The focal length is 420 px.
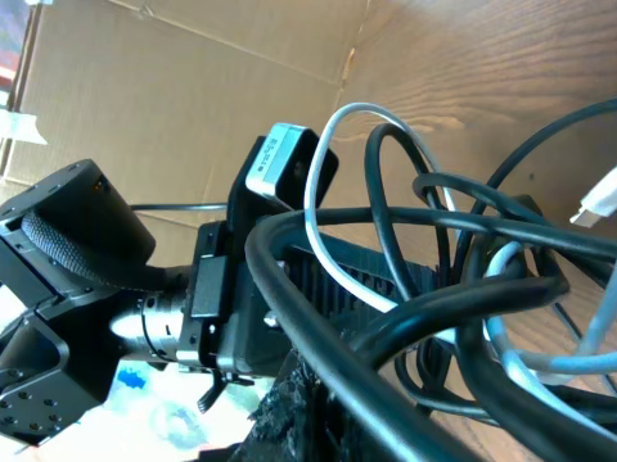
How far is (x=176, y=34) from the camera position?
2.678 feet

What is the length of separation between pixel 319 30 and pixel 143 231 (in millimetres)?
780

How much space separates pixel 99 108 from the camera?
80.9 centimetres

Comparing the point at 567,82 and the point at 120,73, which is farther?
the point at 120,73

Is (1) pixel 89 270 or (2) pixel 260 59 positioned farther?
(2) pixel 260 59

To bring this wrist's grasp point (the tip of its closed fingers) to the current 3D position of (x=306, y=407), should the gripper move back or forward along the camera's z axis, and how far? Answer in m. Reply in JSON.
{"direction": "back", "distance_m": 0.025}

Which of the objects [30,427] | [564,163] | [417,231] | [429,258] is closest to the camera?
[30,427]

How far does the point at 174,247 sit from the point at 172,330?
714 mm

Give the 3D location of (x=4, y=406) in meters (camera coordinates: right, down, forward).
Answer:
(-0.162, 0.093, 0.222)

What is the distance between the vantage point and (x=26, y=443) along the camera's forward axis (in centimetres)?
22.9

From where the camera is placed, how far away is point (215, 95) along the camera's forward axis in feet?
2.796

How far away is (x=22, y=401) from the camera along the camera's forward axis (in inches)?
8.63

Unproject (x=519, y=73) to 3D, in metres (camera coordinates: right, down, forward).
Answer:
(0.187, -0.139, 0.363)

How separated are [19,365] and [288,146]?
182 millimetres

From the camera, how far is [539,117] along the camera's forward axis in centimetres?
32.7

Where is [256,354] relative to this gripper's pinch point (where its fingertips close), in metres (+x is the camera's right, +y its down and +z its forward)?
(-0.021, 0.014, 0.067)

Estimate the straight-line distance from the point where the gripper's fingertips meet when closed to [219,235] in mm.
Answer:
108

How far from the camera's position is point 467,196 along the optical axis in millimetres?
385

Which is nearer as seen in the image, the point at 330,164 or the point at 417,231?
the point at 330,164

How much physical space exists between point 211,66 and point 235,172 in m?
0.219

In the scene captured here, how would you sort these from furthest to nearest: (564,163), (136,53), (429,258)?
(136,53) → (429,258) → (564,163)

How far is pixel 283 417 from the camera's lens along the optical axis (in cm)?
6.6

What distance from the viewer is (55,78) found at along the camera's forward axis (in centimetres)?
78.5

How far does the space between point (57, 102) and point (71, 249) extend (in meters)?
0.744

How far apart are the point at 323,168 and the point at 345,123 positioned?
23.77 inches

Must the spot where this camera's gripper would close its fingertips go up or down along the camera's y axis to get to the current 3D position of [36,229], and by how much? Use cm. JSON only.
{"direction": "up", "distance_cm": 3.5}

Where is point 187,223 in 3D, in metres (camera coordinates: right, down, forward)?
(-0.256, -0.015, 0.886)
